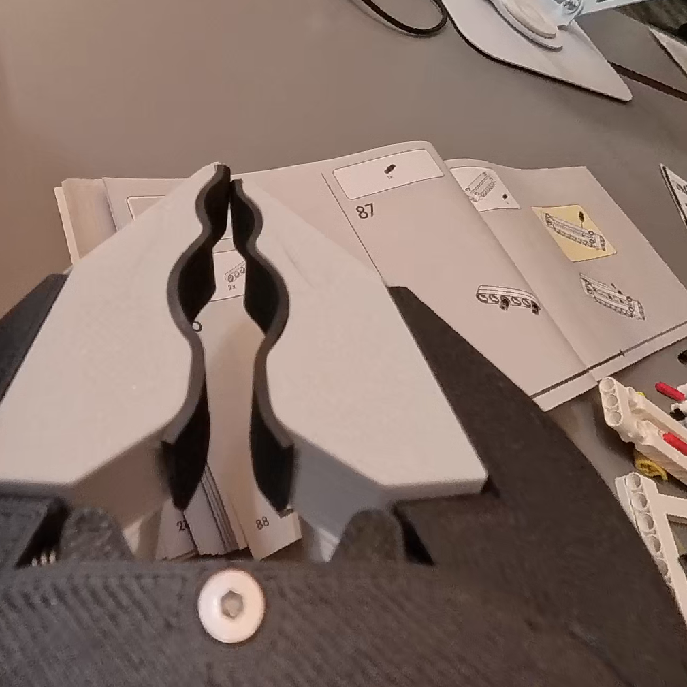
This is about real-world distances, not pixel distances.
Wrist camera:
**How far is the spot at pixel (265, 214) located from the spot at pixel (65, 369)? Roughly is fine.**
5 centimetres

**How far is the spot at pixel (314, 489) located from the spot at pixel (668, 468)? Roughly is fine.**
25 centimetres

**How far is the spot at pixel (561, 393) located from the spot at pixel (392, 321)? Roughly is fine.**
16 centimetres

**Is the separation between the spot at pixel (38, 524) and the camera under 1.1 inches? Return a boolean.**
false

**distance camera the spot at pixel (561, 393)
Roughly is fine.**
23 centimetres

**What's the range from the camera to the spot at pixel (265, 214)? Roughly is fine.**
11 centimetres

